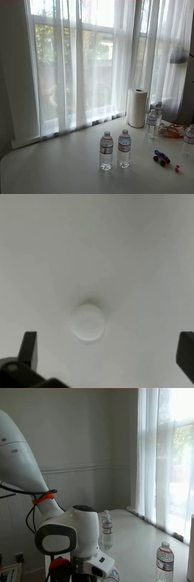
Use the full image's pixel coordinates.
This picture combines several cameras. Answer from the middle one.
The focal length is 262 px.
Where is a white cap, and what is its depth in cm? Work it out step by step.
Location: (88, 322)
Endpoints: (86, 340), (89, 303)
Apparent span = sqrt((89 - 86)^2 + (340 - 303)^2) = 37 px
Actual span: about 3.2 cm
Depth = focal length * actual span / apparent span = 262 * 3.2 / 37 = 22.7 cm
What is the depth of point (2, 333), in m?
0.224
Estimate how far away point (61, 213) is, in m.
0.193
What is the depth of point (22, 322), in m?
0.219
